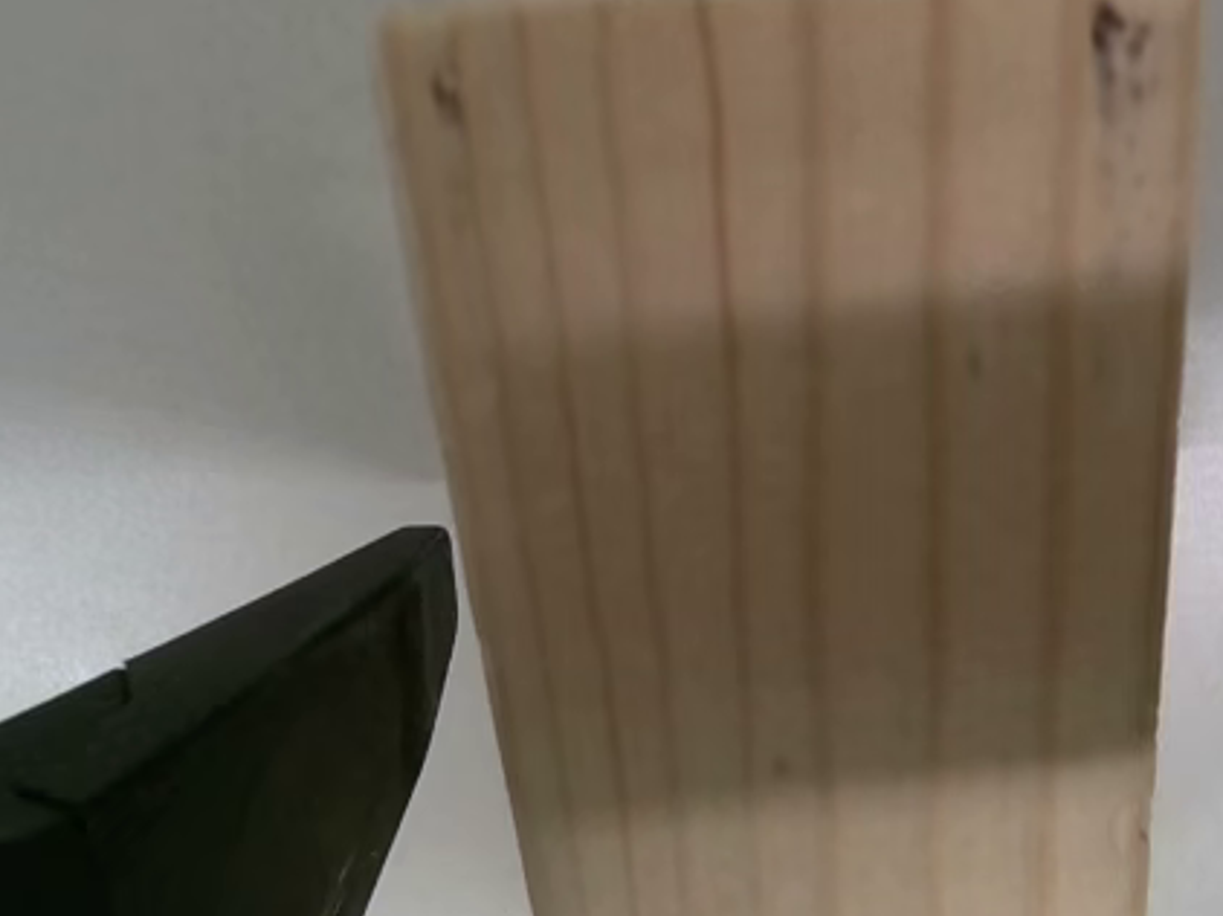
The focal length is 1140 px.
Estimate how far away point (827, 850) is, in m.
0.064
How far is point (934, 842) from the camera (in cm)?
6.4
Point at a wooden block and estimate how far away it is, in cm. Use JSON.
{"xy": [804, 247], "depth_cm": 5.1}
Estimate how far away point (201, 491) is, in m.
0.121
